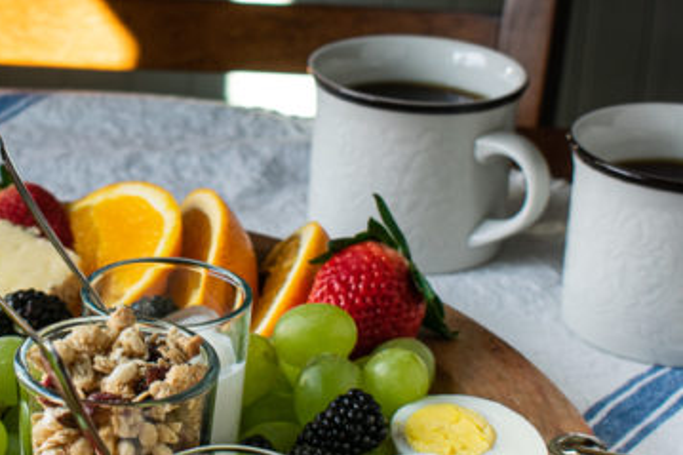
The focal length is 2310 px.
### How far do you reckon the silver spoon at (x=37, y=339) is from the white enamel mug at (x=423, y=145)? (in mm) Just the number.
319

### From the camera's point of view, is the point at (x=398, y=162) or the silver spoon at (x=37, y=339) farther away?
point at (x=398, y=162)

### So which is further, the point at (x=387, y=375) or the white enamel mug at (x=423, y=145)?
white enamel mug at (x=423, y=145)

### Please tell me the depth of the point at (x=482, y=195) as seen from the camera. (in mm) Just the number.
1017

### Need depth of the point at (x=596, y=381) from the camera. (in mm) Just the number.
927

